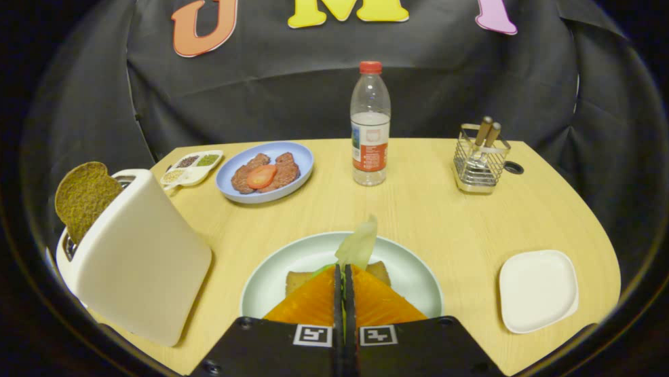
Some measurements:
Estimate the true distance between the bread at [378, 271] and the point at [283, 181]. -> Approximately 25.4 cm.
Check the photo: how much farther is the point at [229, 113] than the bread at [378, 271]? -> Approximately 43.7 cm.
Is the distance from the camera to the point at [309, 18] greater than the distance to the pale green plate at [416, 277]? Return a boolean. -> True
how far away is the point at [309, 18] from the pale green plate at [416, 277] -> Approximately 73.9 cm.
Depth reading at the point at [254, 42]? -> Approximately 49.5 cm.
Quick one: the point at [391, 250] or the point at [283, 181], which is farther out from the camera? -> The point at [283, 181].
